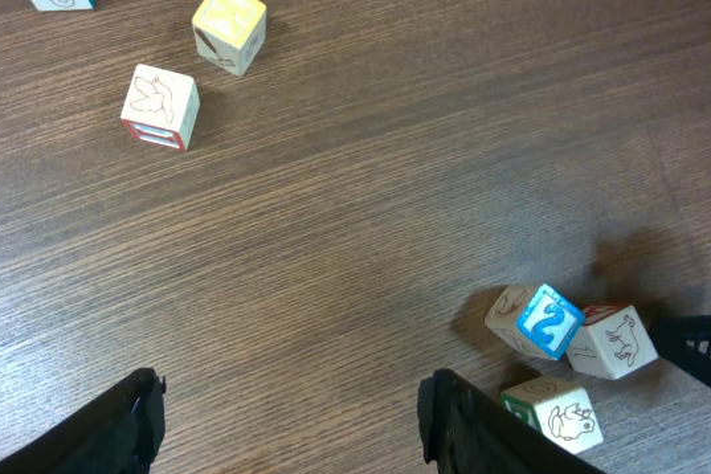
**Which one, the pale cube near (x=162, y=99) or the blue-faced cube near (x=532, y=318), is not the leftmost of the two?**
The blue-faced cube

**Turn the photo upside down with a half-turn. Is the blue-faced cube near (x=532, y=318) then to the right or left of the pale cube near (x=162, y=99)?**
Left

